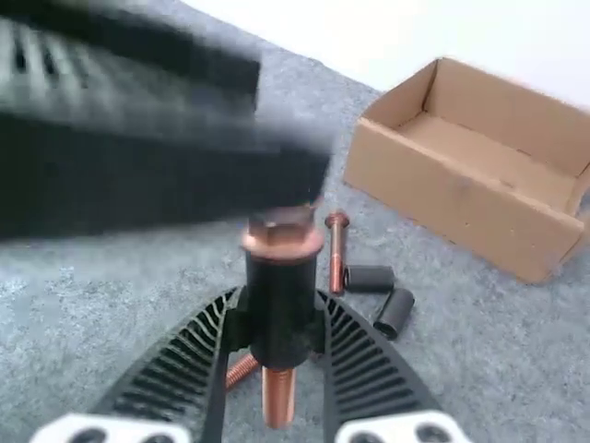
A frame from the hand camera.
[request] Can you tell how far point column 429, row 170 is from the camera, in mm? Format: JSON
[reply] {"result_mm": 329}
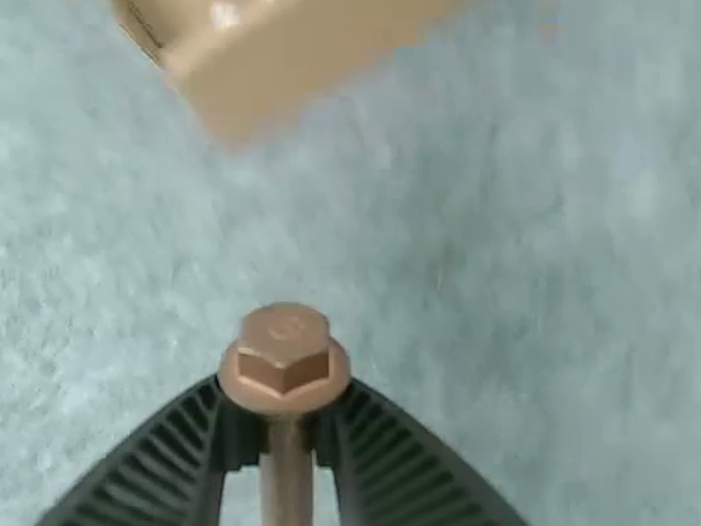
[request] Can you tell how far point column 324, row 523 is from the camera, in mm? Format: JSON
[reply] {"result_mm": 259}
